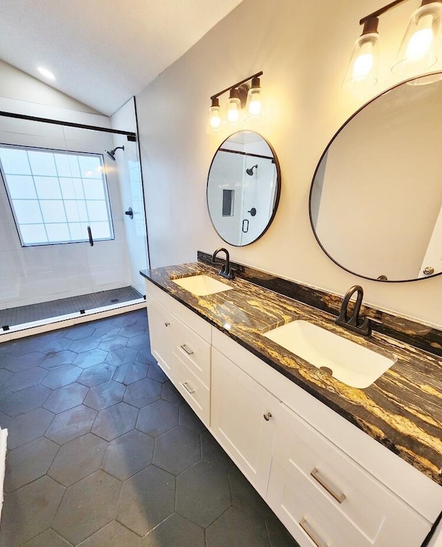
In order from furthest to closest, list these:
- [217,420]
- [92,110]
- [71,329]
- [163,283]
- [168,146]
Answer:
[92,110] > [71,329] > [168,146] > [163,283] > [217,420]

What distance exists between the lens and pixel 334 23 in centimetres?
92

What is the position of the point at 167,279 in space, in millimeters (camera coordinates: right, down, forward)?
(-374, 39, 1553)

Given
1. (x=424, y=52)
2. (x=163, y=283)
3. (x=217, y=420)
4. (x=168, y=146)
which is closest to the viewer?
(x=424, y=52)

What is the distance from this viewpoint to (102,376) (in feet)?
6.00

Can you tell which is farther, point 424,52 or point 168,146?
point 168,146

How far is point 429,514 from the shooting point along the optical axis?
1.63 ft

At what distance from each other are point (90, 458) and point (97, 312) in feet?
5.68

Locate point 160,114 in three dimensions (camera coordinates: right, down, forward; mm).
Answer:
(-573, -1513, 2107)

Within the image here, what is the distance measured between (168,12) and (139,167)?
4.90 ft

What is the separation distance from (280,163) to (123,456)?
1.89 meters

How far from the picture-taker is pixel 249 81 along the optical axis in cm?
129

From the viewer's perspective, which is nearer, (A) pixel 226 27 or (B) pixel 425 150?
(B) pixel 425 150

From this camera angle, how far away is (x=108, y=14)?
4.82 ft

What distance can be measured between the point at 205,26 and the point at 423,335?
83.0 inches

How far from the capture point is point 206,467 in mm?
1233

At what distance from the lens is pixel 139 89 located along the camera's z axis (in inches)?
89.0

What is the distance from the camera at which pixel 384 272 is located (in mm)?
940

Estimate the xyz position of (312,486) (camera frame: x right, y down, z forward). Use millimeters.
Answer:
(307, 715, 745)

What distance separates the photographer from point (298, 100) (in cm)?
110

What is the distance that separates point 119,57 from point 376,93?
81.7 inches

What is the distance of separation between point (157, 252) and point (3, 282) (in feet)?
6.48

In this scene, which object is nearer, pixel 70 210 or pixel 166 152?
pixel 166 152
